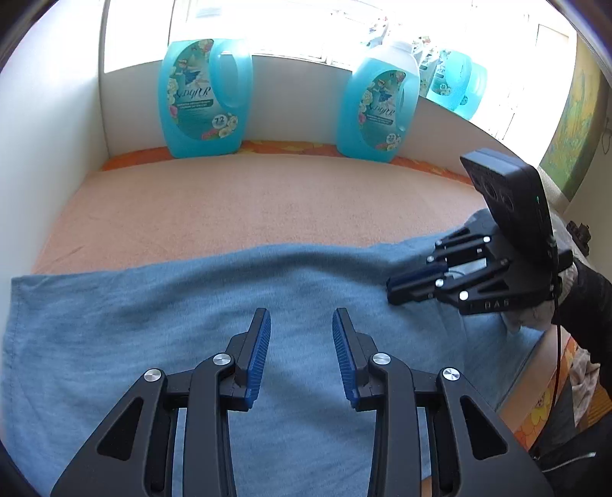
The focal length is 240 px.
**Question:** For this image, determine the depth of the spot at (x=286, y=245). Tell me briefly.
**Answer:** Roughly 7.3 inches from the viewpoint.

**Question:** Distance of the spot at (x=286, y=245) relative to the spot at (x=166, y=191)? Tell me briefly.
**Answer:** 7.8 inches

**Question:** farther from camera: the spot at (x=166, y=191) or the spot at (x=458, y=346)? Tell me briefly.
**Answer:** The spot at (x=166, y=191) lies farther out.

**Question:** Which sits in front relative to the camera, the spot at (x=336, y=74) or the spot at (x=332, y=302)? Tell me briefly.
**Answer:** The spot at (x=332, y=302) is closest.

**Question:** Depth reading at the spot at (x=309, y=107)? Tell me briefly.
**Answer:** It's 14.9 inches away.

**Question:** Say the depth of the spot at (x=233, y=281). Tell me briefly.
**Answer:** 6.6 inches or so.

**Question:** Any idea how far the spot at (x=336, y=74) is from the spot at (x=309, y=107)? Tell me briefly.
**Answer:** I'd say 3.4 inches.

